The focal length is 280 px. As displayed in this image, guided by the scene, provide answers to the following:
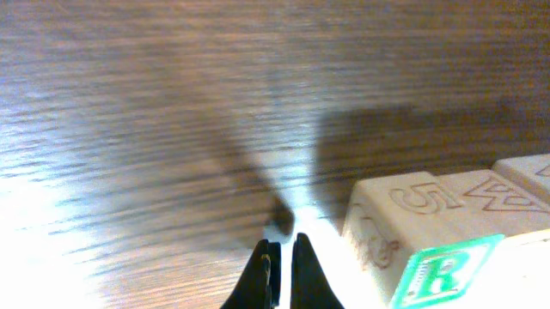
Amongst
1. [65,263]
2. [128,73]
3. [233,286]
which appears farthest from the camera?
[233,286]

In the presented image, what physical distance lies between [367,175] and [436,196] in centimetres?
2.1

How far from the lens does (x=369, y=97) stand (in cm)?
7.9

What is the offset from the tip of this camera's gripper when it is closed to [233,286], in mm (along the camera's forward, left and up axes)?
(11, 15, -17)

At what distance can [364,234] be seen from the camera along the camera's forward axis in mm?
88

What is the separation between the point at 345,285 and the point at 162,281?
0.256 ft

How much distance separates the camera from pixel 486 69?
8.5 cm

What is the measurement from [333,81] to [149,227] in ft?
0.221

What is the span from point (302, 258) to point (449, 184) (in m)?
0.058

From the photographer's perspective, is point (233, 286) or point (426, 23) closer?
point (426, 23)

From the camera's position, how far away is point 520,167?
0.102m

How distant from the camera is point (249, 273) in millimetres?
69

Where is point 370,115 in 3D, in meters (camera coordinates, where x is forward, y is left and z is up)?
(0.082, -0.028, 0.012)

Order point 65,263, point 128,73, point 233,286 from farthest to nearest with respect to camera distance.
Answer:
point 233,286 > point 65,263 > point 128,73

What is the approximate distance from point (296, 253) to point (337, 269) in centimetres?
4.7

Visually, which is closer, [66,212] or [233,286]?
[66,212]

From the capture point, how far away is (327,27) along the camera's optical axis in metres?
0.066

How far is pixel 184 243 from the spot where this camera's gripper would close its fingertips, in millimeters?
29

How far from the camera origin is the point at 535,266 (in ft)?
0.300

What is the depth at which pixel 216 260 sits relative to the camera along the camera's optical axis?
0.097m

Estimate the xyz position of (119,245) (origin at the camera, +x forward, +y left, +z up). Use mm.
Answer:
(83, 47, -27)

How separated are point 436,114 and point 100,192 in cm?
10.1

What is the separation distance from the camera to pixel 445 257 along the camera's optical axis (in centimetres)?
7.3

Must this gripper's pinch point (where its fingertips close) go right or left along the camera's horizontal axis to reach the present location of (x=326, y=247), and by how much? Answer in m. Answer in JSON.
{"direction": "right", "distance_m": 0.021}

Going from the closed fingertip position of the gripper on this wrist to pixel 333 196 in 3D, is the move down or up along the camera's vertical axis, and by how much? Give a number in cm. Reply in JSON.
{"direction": "up", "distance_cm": 2.0}

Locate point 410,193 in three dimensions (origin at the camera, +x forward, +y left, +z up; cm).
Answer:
(8.7, -4.2, -1.2)
